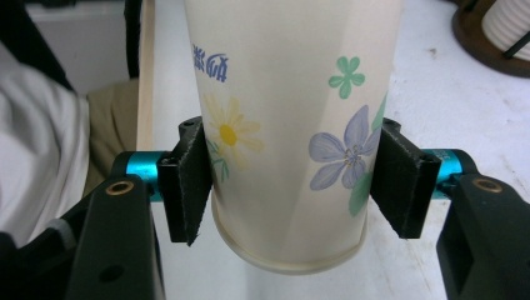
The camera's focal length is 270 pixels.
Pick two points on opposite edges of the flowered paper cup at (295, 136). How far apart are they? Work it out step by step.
True span ≈ 5.5 cm
Edges: (205, 136), (379, 136)
Span in the image = 379 - 205 = 174 px
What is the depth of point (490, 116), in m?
0.221
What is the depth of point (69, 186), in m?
0.257
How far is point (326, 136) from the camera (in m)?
0.074
